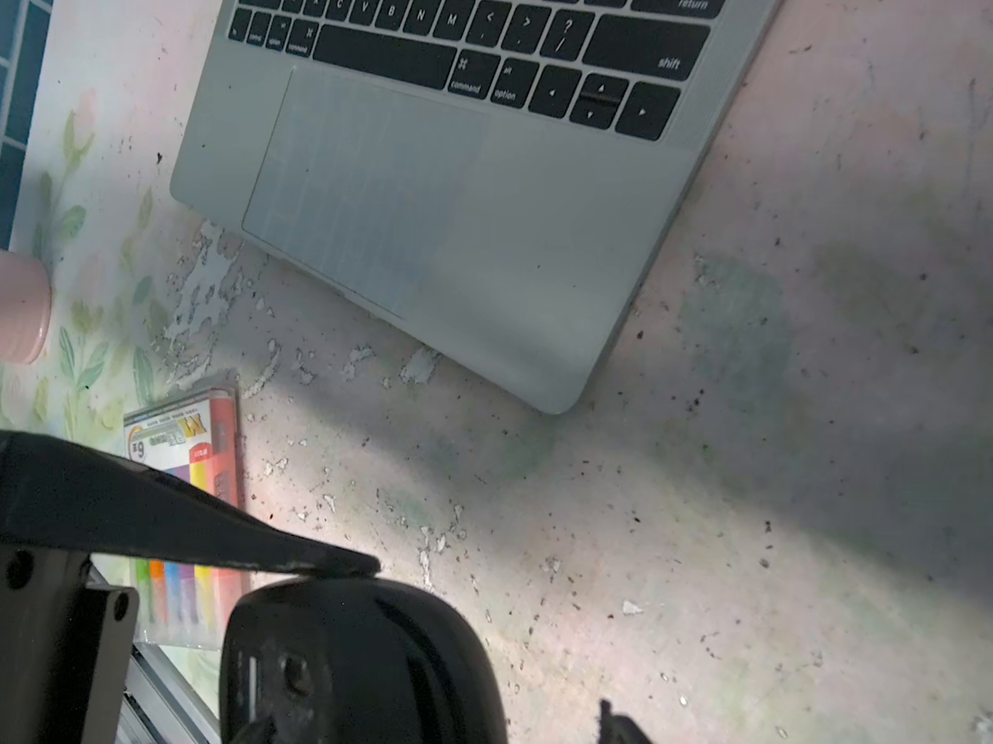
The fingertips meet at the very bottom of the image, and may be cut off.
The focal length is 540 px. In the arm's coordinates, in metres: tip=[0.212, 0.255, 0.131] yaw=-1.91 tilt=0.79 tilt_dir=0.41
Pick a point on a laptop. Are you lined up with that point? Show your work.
Laptop: at (456, 113)
Going straight down, the gripper lands at: (618, 611)
Error right in the picture ≈ -0.061 m
Error up in the picture ≈ 0.191 m
Picture right, in the arm's axes = (cos(yaw), sin(yaw)) = (cos(-1.91), sin(-1.91)) = (-0.333, -0.943)
Picture up, in the arm's axes = (-sin(yaw), cos(yaw)) = (0.943, -0.333)
Move = error right × picture right + error up × picture up = -0.061 × (-0.333, -0.943) + 0.191 × (0.943, -0.333) = (0.200, -0.006) m
New position = tip + move = (0.212, 0.255) + (0.200, -0.006) = (0.412, 0.249) m
Distance to move = √(0.200² + (-0.006)²) = 0.200 m
Lined up (within 0.02 m)? 0.200 ≥ 0.02, so no
